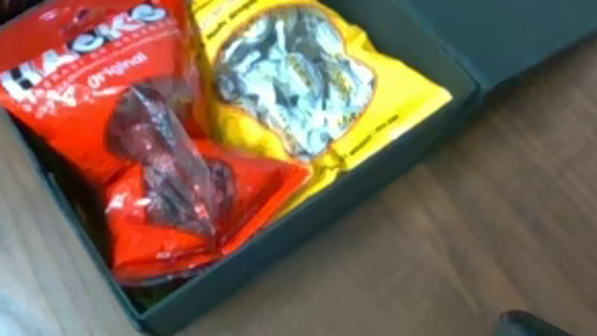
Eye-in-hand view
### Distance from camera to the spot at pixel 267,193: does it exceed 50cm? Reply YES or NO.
NO

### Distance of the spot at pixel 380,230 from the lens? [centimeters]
37.0cm from the camera.

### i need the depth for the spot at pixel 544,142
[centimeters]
Somewhere near 39.5cm.

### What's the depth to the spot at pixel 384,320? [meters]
The depth is 0.356m.

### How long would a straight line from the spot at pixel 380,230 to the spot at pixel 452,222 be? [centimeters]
Roughly 3.7cm.

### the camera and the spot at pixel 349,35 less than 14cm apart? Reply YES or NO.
NO

